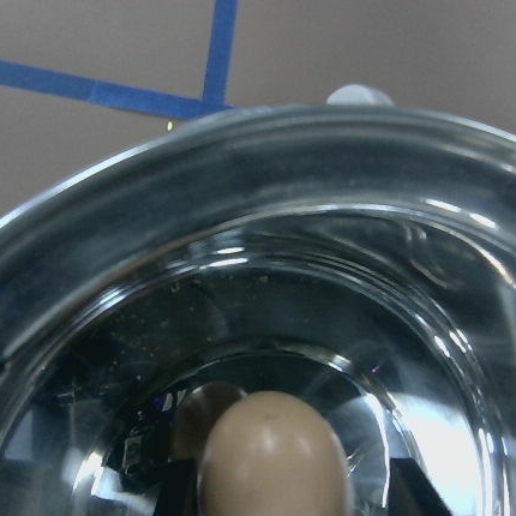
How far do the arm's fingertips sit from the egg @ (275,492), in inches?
It's 0.2 in.
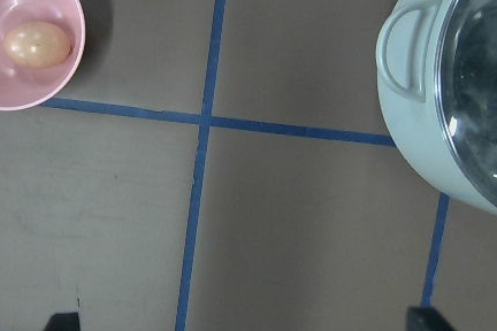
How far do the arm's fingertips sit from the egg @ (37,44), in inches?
It's 14.4 in.
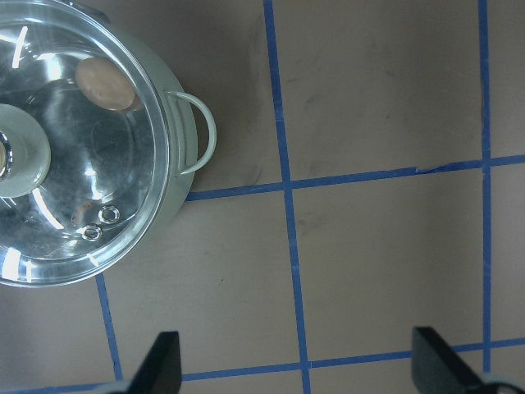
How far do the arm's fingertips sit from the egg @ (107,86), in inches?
It's 12.3 in.
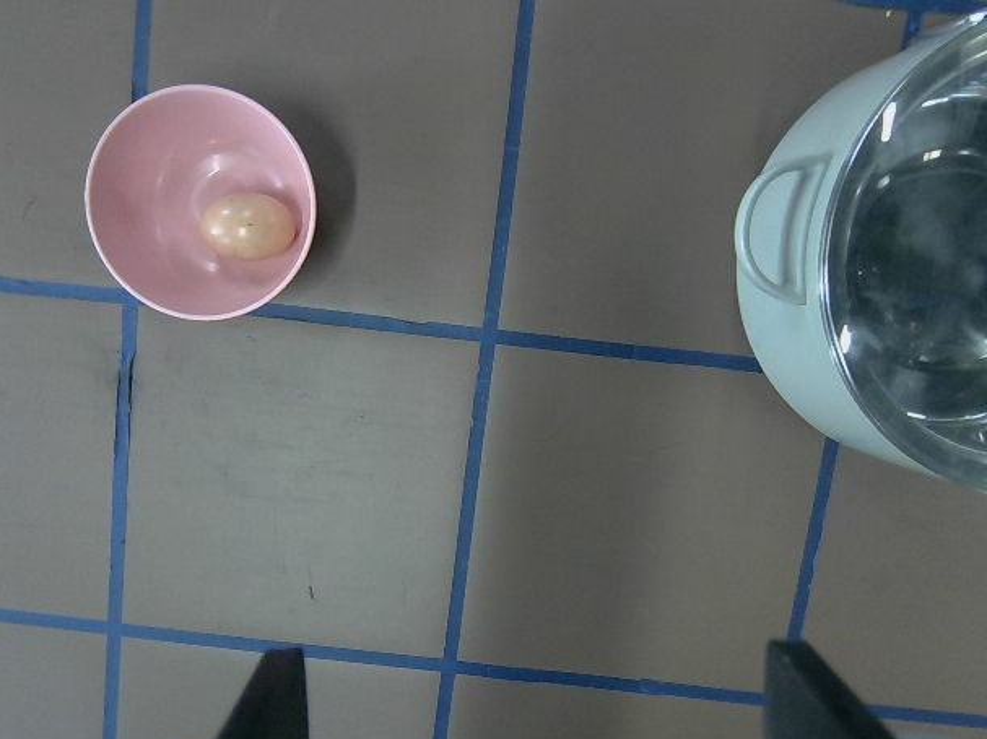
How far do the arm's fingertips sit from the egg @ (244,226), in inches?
It's 14.5 in.
